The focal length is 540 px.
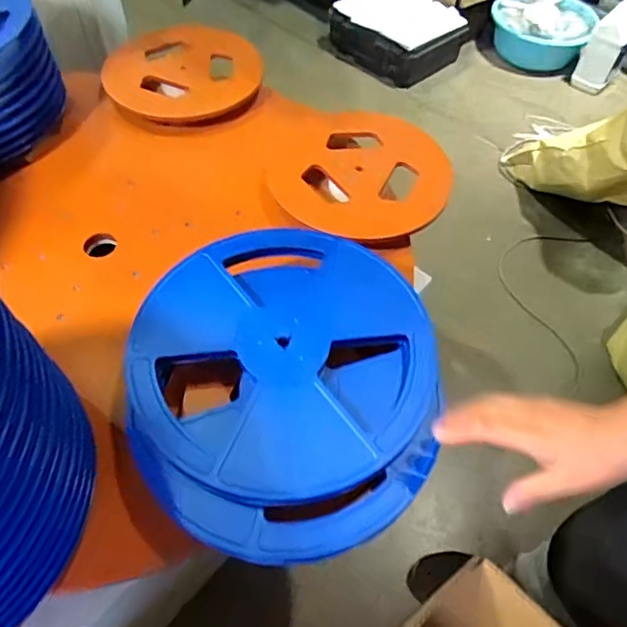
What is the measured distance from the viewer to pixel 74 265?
737 mm

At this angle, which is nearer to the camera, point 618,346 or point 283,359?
point 283,359

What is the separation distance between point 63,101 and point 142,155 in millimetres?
177

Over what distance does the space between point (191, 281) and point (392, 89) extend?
5.236 ft

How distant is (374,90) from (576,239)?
882 millimetres

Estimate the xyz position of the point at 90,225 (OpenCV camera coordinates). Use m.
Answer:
(-0.319, -0.127, 0.779)

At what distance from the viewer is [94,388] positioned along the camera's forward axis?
692 mm

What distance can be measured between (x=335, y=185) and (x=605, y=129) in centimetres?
83.6

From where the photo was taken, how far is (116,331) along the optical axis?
2.336 feet

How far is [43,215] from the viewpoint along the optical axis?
78.5 centimetres

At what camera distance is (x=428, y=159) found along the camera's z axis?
827 millimetres

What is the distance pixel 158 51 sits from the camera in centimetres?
98.5

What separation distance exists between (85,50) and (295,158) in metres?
0.687

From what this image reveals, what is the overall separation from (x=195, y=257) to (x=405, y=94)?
5.009 feet

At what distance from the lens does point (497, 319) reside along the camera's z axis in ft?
4.616

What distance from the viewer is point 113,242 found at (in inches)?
30.89

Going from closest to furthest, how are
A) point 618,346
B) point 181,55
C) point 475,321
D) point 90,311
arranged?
point 90,311, point 181,55, point 618,346, point 475,321

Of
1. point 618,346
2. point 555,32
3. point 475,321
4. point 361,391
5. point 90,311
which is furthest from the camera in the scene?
point 555,32

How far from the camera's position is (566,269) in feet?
4.810

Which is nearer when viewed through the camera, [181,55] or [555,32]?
[181,55]

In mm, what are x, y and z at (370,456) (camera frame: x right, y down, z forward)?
(54, 134, 510)

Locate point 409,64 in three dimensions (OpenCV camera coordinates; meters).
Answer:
(0.336, -0.865, 1.889)

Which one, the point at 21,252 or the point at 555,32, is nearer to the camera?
the point at 21,252
